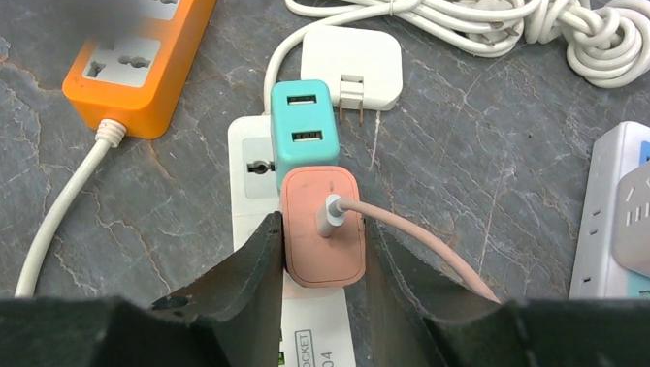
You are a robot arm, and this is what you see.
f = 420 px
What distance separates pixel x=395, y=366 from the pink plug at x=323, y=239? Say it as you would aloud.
Five centimetres.
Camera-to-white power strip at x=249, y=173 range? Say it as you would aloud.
Twenty-one centimetres.
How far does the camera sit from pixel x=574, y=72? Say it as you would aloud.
Thirty centimetres.
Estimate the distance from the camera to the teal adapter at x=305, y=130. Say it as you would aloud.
Seventeen centimetres.
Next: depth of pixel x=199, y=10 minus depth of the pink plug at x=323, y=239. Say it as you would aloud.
Thirteen centimetres.
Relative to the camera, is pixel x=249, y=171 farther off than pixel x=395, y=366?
Yes.
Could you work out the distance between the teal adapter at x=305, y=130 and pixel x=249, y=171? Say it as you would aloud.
Five centimetres.
